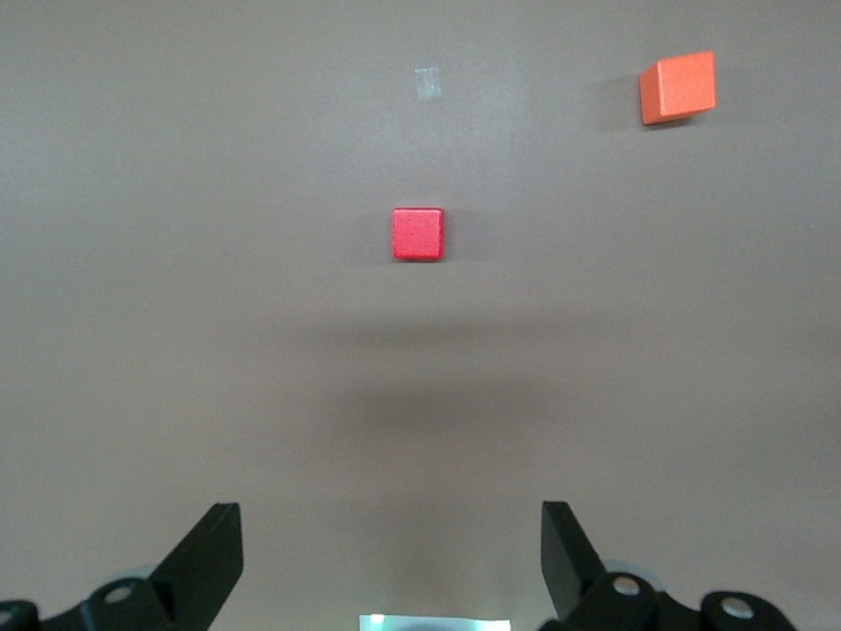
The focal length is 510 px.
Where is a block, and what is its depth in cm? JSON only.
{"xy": [678, 86], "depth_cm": 45.4}
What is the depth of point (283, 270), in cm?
55.9
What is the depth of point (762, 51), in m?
0.487
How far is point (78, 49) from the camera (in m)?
0.518
